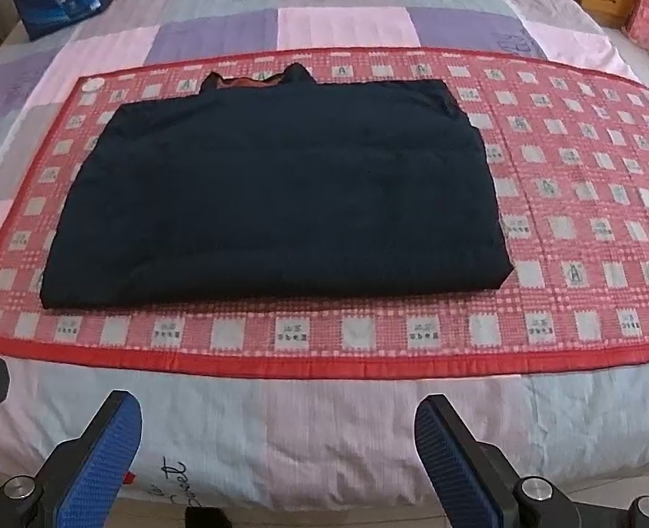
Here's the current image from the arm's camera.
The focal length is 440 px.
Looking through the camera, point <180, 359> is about 518 mm away.
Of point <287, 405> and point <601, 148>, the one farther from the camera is point <601, 148>.
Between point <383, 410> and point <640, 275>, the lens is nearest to point <383, 410>.
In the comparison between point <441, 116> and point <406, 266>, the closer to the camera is point <406, 266>.
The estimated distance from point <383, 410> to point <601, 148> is 648 mm.
